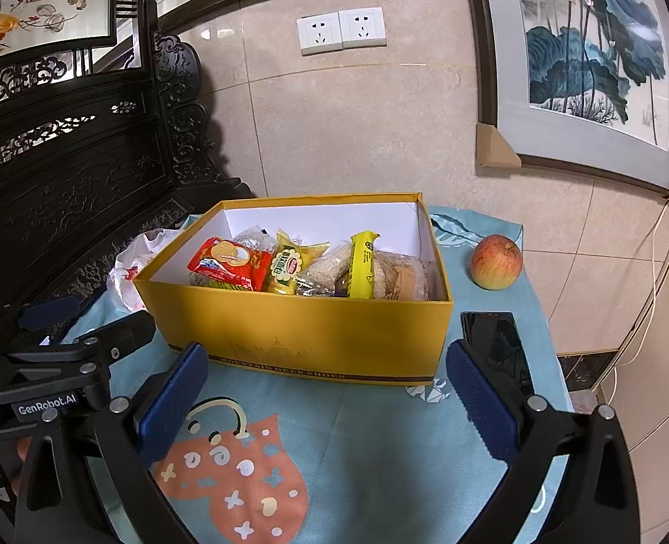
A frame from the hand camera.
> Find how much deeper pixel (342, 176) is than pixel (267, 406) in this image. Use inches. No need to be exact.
13 inches.
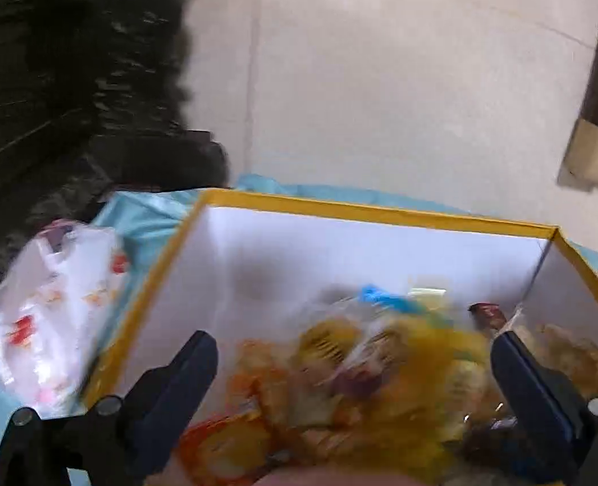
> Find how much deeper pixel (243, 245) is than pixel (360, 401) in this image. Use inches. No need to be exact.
6 inches.
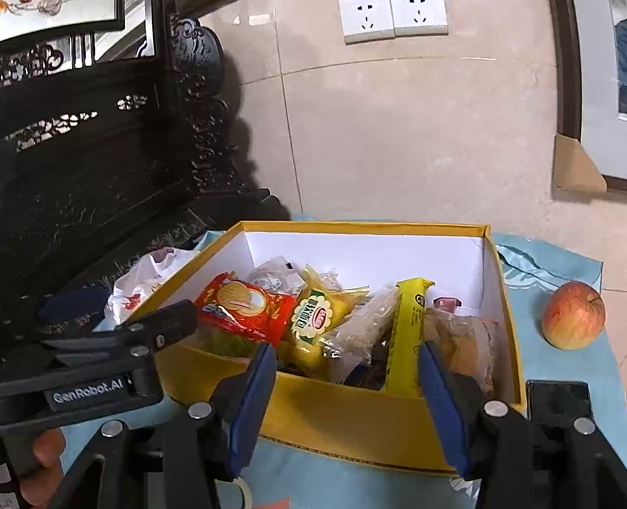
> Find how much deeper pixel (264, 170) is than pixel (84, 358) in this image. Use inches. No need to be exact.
22 inches.
